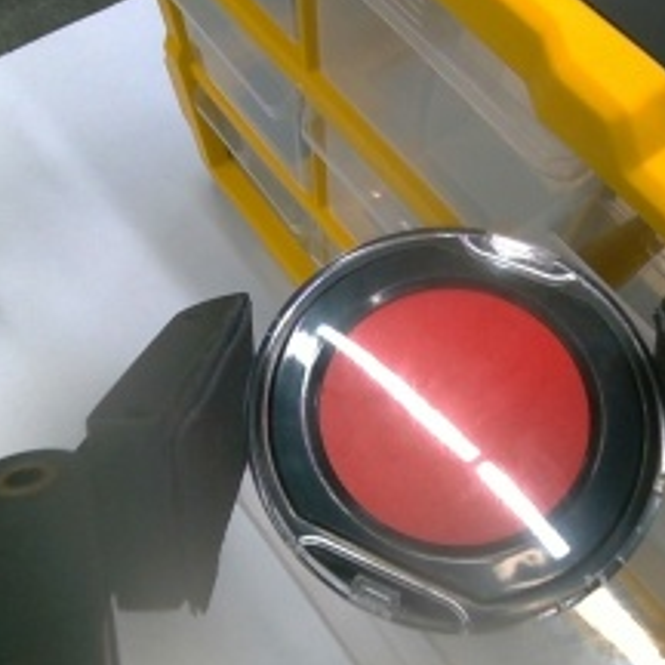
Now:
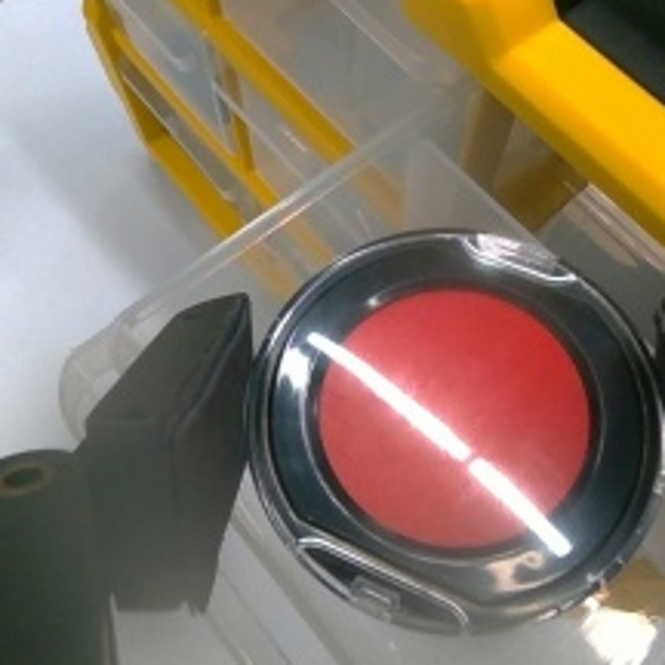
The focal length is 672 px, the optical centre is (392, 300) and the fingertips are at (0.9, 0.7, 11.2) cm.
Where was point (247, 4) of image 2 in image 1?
[343, 61]
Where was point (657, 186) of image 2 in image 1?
out of view
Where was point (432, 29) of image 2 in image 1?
[560, 130]
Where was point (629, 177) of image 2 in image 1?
out of view
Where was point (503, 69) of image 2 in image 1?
[635, 179]
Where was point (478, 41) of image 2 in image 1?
[614, 153]
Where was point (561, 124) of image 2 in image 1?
out of view
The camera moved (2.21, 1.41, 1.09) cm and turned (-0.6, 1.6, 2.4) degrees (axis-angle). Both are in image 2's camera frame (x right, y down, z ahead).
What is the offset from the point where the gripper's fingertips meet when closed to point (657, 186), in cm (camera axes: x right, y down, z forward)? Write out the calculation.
In image 1: out of view, so can't triangulate
Estimated depth ≈ 10.7 cm
Right of the camera = (x - centre x) × depth / focal length = (657 - 392) × 10.7 / 672 = 4.2 cm
Down from the camera = (y - centre y) × depth / focal length = (186 - 300) × 10.7 / 672 = -1.8 cm
Offset = (right, down, depth) - fingertips = (4.2, -1.8, 10.7) - (0.9, 0.7, 11.2) = (3.3, -2.5, -0.5) cm
Between the fingers? no
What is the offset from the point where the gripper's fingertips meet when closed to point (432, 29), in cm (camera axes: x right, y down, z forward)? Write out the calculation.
In image 1: (560, 130)
Lens distortion: small
Corrected for the turn = (560, 130) rotated by (0.6, -1.6, -2.4) degrees = (533, 117)
Shift in x = 533 - 432 = 101 px
Pixels from centre = 533 - 392 = 141 px
Depth = (focal length × move right - pixels from centre × move ahead) / shift = (672 × 2.21 - 141 × 1.09) / 101 = (1485.12 - 153.69) / 101 = 1331.43 / 101 = 13.2 cm
Right of the camera = (x - centre x) × depth / focal length = (432 - 392) × 13.2 / 672 = 0.8 cm
Down from the camera = (y - centre y) × depth / focal length = (29 - 300) × 13.2 / 672 = -5.3 cm
Offset = (right, down, depth) - fingertips = (0.8, -5.3, 13.2) - (0.9, 0.7, 11.2) = (-0.1, -6.0, 2.0) cm
Between the fingers? no
